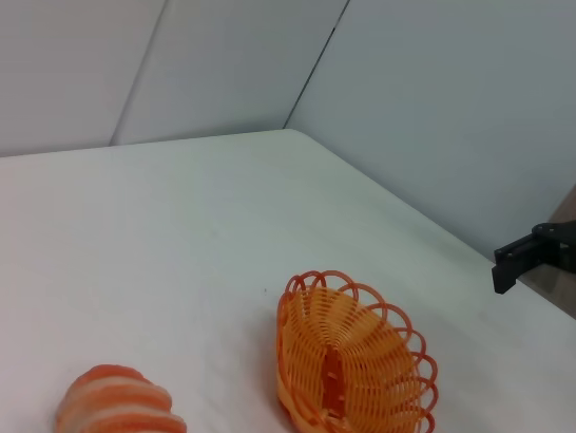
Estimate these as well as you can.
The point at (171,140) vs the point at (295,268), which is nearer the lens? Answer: point at (295,268)
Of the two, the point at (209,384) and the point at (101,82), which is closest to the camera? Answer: point at (209,384)
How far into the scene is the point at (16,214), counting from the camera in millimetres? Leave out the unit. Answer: 474
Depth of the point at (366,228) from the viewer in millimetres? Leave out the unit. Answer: 745
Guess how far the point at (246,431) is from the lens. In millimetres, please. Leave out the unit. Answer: 394
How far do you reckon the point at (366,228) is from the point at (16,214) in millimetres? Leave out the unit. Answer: 396
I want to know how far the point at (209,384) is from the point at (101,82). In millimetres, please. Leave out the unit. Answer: 296
